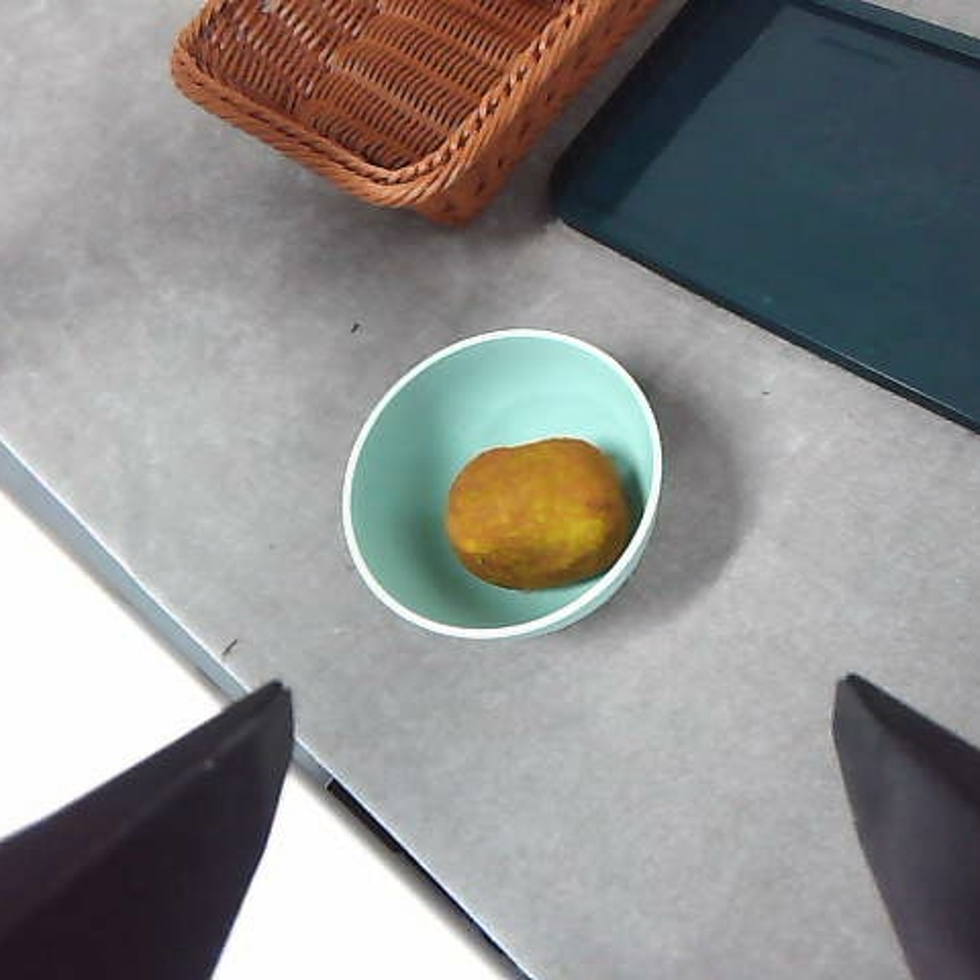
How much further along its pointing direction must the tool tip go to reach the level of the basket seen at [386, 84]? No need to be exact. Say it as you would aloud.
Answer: forty-two centimetres
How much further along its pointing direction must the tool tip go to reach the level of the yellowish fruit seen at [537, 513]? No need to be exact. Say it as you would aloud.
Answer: twenty centimetres
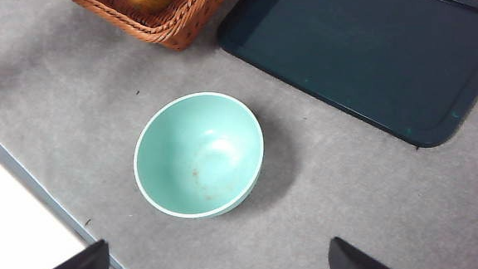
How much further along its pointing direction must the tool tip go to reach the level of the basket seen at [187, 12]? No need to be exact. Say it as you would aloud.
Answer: thirty-one centimetres
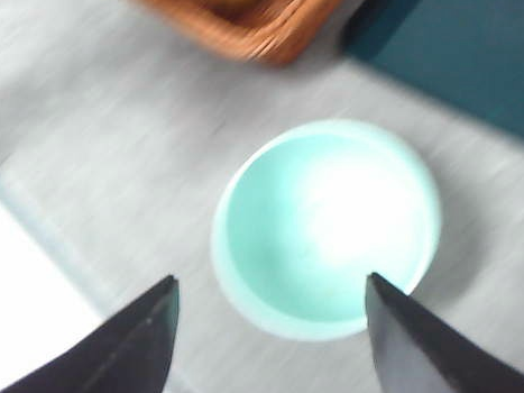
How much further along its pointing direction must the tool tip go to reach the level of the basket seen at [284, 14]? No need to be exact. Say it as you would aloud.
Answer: twenty-four centimetres
